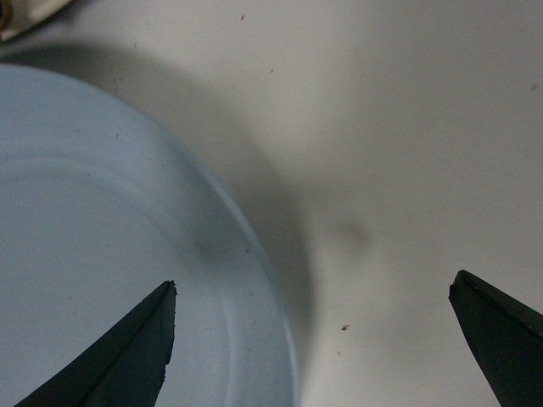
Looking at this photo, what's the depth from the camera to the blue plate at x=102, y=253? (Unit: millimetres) 139 mm.
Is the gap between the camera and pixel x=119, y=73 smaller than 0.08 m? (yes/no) No.
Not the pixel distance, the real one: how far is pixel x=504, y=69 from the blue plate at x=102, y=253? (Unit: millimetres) 174 mm.
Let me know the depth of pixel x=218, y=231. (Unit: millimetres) 126 mm.
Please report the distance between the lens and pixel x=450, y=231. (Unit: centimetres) 13.0 cm.
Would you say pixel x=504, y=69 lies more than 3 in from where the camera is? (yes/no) Yes.
